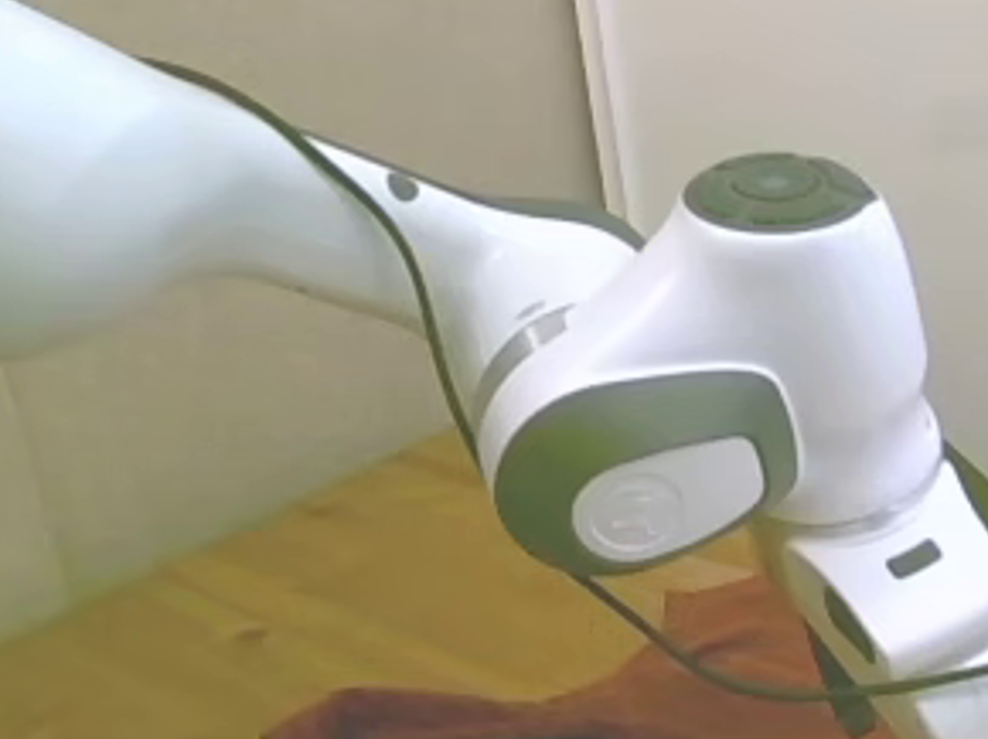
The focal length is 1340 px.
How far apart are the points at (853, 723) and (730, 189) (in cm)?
34.1
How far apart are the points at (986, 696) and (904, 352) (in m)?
0.134
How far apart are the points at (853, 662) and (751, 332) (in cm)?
19.9
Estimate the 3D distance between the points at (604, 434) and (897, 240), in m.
0.128
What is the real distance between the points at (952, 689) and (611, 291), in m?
0.196
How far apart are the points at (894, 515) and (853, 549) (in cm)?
2.0
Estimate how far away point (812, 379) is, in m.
0.477
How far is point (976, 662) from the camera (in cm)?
50.2
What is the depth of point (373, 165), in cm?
52.4
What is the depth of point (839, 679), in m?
0.663
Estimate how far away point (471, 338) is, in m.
0.523
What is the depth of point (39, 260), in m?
0.371
